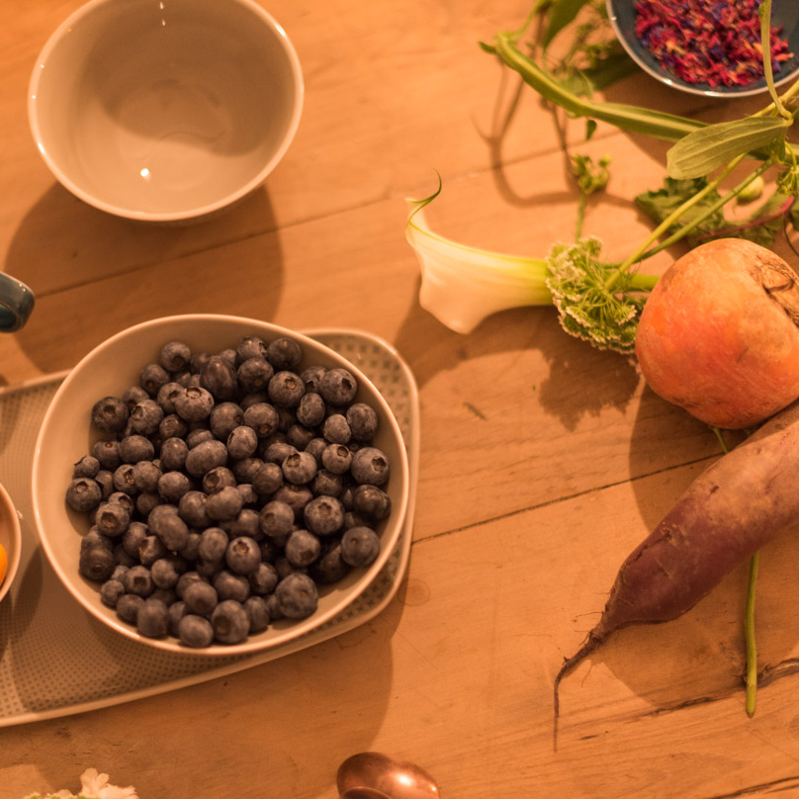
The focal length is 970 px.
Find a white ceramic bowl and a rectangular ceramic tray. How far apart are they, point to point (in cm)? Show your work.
White ceramic bowl: pixel (123, 375), depth ≈ 40.9 cm
Rectangular ceramic tray: pixel (27, 618), depth ≈ 41.4 cm
Offset in the image plane ≈ 11.1 cm
Depth offset = 41.4 - 40.9 = 0.5 cm
Total distance = sqrt(offset in the image plane^2 + depth offset^2) = sqrt(11.1^2 + 0.5^2) = 11.1 cm
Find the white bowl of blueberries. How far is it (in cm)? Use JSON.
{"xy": [217, 484], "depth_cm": 37.9}
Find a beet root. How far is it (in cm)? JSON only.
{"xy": [733, 514], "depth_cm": 39.7}
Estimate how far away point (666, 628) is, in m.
0.425
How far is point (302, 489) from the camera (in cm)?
38.3
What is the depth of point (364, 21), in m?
0.477
